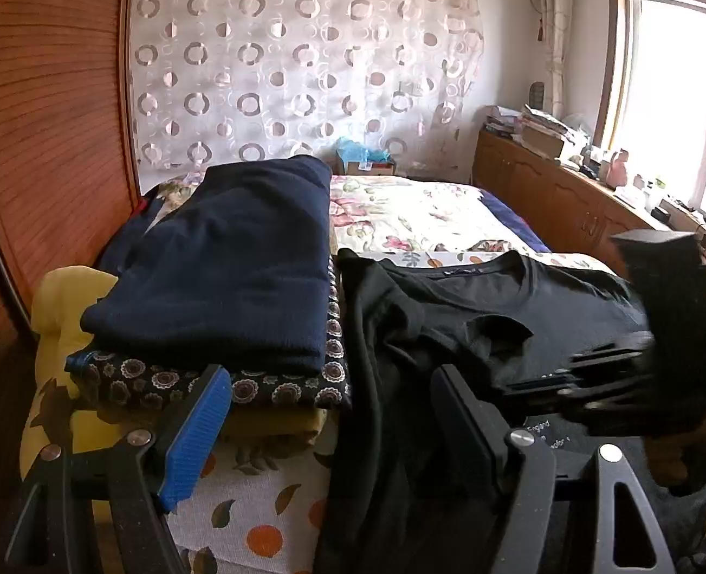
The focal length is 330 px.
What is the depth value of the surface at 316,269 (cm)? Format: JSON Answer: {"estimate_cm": 23.7}
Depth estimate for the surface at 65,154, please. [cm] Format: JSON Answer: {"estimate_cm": 50.6}
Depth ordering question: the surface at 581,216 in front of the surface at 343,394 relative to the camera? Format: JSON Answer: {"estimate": false}
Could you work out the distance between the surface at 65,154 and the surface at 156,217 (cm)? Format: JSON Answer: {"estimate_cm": 38.5}
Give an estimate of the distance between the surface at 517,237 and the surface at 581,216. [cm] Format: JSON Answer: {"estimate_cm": 61.7}
